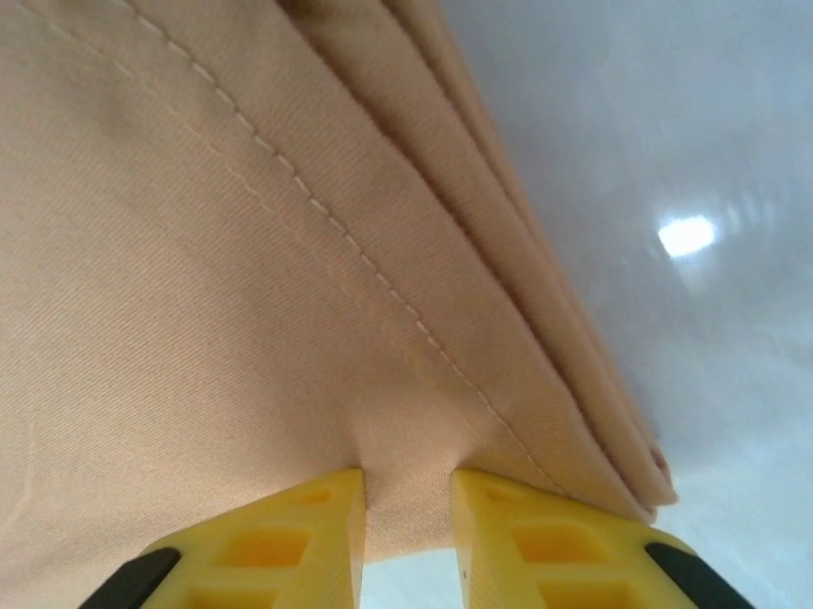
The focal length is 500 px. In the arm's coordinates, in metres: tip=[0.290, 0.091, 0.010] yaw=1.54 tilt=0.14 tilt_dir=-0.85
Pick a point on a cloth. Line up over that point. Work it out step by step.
Cloth: at (281, 275)
Spot straight below the gripper: (408, 494)
Gap right in the image: about -0.017 m
Gap up in the image: about 0.046 m
Image right, in the arm's axes = (cos(yaw), sin(yaw)) = (cos(1.54), sin(1.54)) = (0.031, 1.000)
Image up, in the arm's axes = (-sin(yaw), cos(yaw)) = (-1.000, 0.031)
Move = gap right * image right + gap up * image up = -0.017 * (0.031, 1.000) + 0.046 * (-1.000, 0.031) = (-0.047, -0.016) m
New position = tip + move = (0.290, 0.091) + (-0.047, -0.016) = (0.243, 0.075) m
Length of the move = sqrt((-0.047)^2 + (-0.016)^2) = 0.050 m
Lined up to begin with (within 0.02 m)? 0.050 >= 0.02, so no
